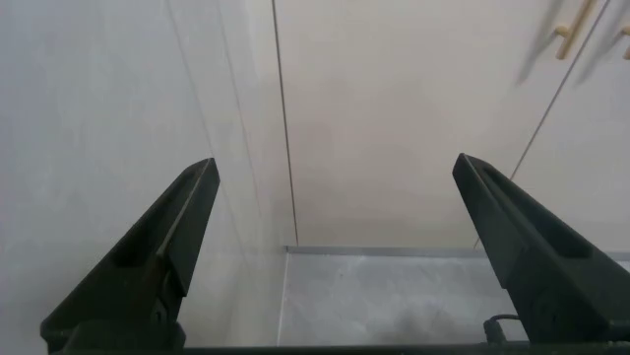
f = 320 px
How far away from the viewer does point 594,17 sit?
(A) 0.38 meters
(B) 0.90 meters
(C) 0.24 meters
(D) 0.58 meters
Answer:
A
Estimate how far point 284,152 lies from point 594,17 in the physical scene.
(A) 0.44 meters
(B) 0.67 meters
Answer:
A
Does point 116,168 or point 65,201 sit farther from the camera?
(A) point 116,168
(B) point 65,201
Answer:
A
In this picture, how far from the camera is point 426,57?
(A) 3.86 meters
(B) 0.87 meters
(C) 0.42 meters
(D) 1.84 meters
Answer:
C
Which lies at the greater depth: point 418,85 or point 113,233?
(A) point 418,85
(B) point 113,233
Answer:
A
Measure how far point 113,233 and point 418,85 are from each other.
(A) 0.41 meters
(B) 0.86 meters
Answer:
A
